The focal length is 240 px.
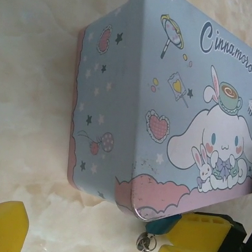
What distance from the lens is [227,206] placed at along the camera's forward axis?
32.5cm

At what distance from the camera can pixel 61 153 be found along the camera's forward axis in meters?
0.174

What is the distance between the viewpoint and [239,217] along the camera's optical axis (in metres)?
0.348

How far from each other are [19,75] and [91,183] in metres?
0.081

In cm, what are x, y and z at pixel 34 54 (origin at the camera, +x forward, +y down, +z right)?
(16.3, -4.7, -6.0)

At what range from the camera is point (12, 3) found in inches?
6.10

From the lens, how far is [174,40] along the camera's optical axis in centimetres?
13.7

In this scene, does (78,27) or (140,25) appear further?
(78,27)

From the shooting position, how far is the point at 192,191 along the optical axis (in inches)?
5.82

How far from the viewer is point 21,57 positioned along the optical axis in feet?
0.519

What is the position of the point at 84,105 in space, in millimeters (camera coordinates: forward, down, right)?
(165, -14, -28)

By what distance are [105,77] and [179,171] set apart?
0.072 metres

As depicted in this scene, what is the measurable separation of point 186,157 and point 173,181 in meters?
0.018

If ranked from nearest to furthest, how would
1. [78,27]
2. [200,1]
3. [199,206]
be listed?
[199,206] → [78,27] → [200,1]

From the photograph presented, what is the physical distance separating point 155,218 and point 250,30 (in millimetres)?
372

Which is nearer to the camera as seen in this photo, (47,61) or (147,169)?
(147,169)

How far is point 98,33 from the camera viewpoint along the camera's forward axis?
0.520 feet
